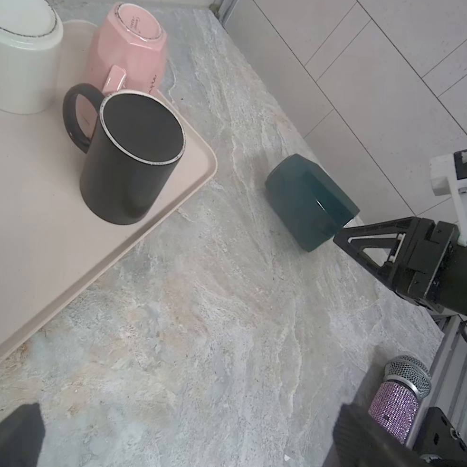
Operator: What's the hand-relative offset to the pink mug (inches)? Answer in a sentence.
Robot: The pink mug is 2.4 inches left, 3.6 inches up and 11.0 inches forward.
